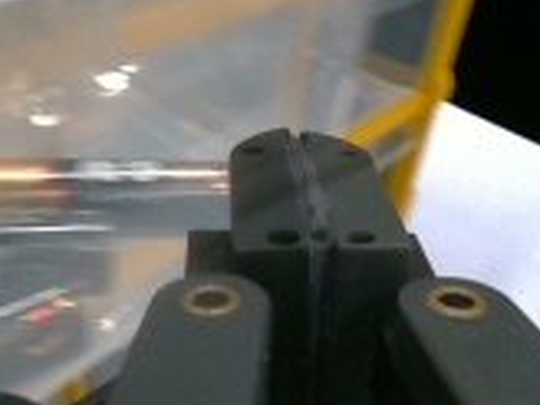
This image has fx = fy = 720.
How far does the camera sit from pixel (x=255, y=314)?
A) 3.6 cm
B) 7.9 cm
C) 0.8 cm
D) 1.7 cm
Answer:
B
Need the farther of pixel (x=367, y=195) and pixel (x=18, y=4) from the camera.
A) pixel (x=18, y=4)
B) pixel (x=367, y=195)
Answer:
A
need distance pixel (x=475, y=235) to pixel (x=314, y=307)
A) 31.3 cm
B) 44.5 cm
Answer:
B
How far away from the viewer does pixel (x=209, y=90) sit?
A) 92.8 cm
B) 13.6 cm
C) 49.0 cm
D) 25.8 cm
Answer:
D
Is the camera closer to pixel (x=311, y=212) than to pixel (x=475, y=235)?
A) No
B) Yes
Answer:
B
